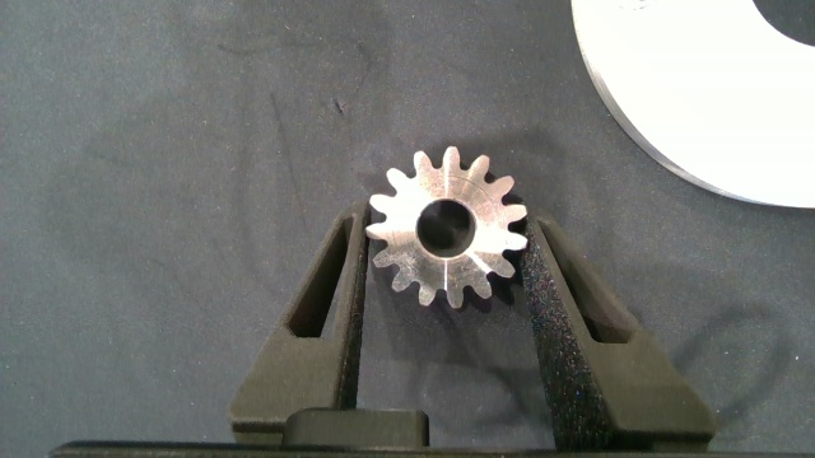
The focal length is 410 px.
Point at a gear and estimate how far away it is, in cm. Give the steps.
Location: (446, 233)
Edge pixels: (446, 150), (446, 294)
Apparent size = 294 - 150 = 144 px
Actual size ≈ 4.0 cm
Distance from the camera = focal length · actual size / apparent size = 410 · 4.0 / 144 = 11.4 cm
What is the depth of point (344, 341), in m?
0.075
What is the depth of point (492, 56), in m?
0.128
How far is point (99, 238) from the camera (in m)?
0.141
